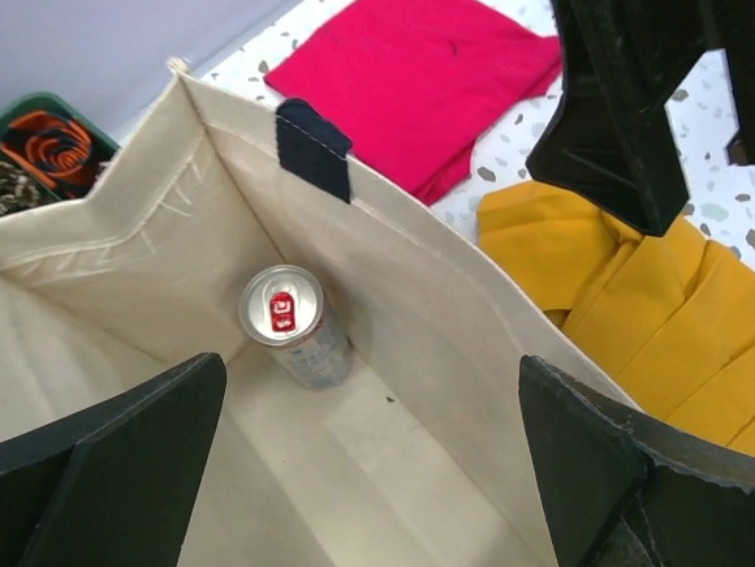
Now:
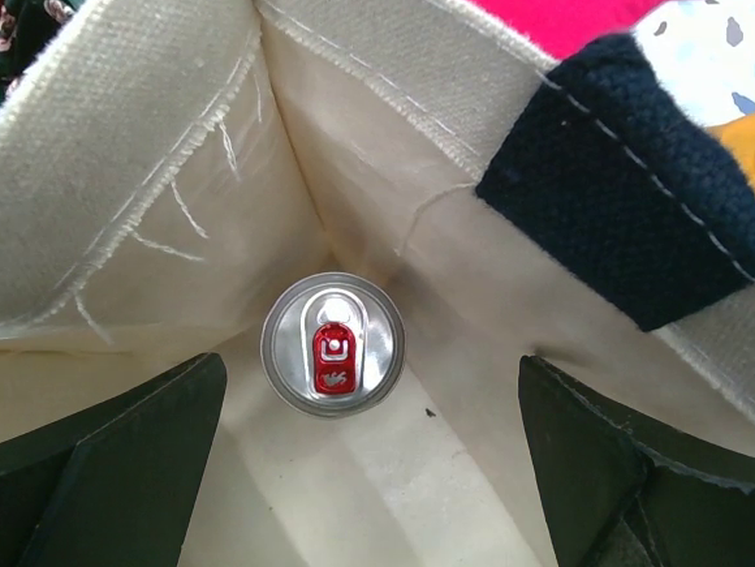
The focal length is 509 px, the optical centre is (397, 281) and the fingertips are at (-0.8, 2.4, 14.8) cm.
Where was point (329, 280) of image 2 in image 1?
[278, 269]
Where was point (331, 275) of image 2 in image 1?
[279, 267]
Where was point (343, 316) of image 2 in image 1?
[287, 287]
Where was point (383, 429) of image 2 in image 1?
[354, 415]
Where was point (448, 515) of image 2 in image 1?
[413, 475]
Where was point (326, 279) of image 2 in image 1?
[276, 269]
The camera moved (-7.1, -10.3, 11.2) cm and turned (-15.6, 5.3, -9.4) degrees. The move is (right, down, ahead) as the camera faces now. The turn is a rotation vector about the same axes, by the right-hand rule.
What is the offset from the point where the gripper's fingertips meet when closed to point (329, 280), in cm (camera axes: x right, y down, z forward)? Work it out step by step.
In image 1: (278, 269)
Lens distortion: small
Without the rotation = (278, 269) rotated by (15.6, -5.3, 9.4) degrees = (235, 99)
Shift in y = 99 - 280 = -181 px
Pixels from centre = 99 - 281 = -182 px
Depth = (focal length * move down - pixels from centre * move ahead) / shift = (509 * (-10.3) - (-182) * 11.2) / (-181) = (-5242.7 - (-2038.4)) / (-181) = -3204.3 / (-181) = 17.7 cm
Right of the camera = (x - centre x) * depth / focal length = (329 - 397) * 17.7 / 509 = -2.4 cm
Down from the camera = (y - centre y) * depth / focal length = (280 - 281) * 17.7 / 509 = 0.0 cm
Offset = (right, down, depth) - fingertips = (-2.4, 0.0, 17.7) - (-0.8, 2.4, 14.8) = (-1.6, -2.4, 2.9) cm
Would closing now pinch that exact spot? no
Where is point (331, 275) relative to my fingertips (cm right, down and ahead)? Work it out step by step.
In image 1: (279, 267)
Lens distortion: small
Without the rotation = (279, 267) rotated by (15.6, -5.3, 9.4) degrees = (237, 97)
Shift in y = 97 - 275 = -178 px
Pixels from centre = 97 - 281 = -184 px
Depth = (focal length * move down - pixels from centre * move ahead) / shift = (509 * (-10.3) - (-184) * 11.2) / (-178) = (-5242.7 - (-2060.8)) / (-178) = -3181.9 / (-178) = 17.9 cm
Right of the camera = (x - centre x) * depth / focal length = (331 - 397) * 17.9 / 509 = -2.3 cm
Down from the camera = (y - centre y) * depth / focal length = (275 - 281) * 17.9 / 509 = -0.2 cm
Offset = (right, down, depth) - fingertips = (-2.3, -0.2, 17.9) - (-0.8, 2.4, 14.8) = (-1.5, -2.6, 3.1) cm
Would closing now pinch that exact spot? no
